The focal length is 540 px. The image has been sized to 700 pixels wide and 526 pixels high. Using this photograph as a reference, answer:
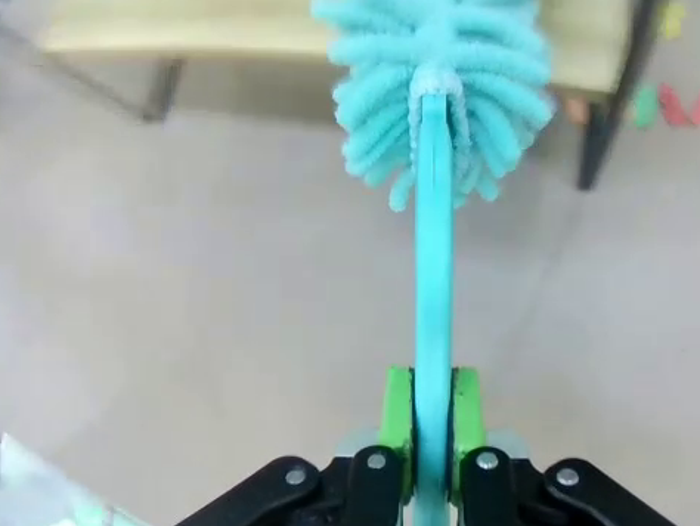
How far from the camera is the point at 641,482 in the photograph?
34.1 cm

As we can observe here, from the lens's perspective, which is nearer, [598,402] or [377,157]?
[377,157]

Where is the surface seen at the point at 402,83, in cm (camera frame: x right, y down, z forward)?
(1.4, -4.9, 13.9)

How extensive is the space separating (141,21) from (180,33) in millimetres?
41

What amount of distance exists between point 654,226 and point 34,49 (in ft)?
2.42

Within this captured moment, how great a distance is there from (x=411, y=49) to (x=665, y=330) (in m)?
0.33

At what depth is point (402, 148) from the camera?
0.15 meters

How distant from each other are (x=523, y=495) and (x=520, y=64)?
111mm

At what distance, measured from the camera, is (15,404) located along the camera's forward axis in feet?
1.72

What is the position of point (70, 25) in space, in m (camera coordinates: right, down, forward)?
(-0.216, -0.175, 0.337)

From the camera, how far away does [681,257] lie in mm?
349

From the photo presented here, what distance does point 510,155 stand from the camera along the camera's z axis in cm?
14.7

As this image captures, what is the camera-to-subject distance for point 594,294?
1.207ft

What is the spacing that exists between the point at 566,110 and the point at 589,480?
35.4 centimetres

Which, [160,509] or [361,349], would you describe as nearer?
[361,349]

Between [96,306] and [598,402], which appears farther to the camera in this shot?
[96,306]

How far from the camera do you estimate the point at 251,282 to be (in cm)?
44.9

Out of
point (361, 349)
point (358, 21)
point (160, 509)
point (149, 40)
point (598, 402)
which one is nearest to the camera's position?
point (358, 21)

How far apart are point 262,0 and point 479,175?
8.16 inches

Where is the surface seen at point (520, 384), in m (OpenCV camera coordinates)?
(0.126, 0.092, 0.378)

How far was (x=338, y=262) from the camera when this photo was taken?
428 mm

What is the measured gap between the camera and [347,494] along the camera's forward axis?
0.10 m

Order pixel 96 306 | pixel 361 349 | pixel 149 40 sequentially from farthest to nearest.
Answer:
pixel 96 306 → pixel 361 349 → pixel 149 40
